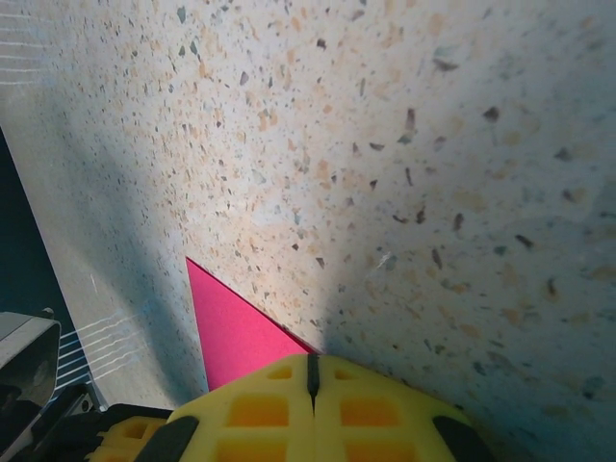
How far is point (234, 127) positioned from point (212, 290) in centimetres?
6.5

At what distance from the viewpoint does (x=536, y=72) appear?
0.044 metres

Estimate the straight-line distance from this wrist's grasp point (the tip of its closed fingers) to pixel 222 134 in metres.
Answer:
0.066

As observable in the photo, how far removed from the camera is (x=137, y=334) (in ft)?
0.867

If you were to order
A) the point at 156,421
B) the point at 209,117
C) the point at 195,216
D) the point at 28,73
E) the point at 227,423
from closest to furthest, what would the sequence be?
1. the point at 227,423
2. the point at 209,117
3. the point at 195,216
4. the point at 156,421
5. the point at 28,73

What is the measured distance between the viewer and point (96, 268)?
0.986ft

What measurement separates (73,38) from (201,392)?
17.7 centimetres

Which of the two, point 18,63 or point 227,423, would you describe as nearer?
point 227,423

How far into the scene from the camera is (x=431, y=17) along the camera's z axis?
5.1 centimetres

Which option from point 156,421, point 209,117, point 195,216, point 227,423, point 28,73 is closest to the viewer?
point 227,423

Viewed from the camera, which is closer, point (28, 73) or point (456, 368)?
point (456, 368)

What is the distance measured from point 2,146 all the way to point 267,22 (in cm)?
65.1

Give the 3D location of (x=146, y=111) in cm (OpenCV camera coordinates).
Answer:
(-5.7, -4.3, 13.1)

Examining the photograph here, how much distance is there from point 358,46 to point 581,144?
3.6cm

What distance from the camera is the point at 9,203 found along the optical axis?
56.4 centimetres

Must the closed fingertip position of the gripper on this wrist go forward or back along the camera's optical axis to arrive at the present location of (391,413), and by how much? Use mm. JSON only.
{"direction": "back", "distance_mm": 24}

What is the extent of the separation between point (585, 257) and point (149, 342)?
0.809ft

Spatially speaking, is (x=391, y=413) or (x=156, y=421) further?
(x=156, y=421)

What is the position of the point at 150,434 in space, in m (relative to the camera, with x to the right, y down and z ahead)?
(-0.078, 0.098, 0.182)

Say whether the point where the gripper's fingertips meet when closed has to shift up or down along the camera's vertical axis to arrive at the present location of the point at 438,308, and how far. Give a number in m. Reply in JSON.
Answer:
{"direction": "up", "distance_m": 0.022}

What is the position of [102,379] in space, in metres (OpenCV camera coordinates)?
(-0.311, 0.218, 0.562)

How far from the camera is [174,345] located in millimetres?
199

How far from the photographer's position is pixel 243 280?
0.116m

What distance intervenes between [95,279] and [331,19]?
1.080 ft

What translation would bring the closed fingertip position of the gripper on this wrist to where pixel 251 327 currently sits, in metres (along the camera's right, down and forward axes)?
(-0.020, -0.005, 0.028)

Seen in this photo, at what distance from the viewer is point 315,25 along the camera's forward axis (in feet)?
0.216

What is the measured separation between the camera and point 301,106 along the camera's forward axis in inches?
2.92
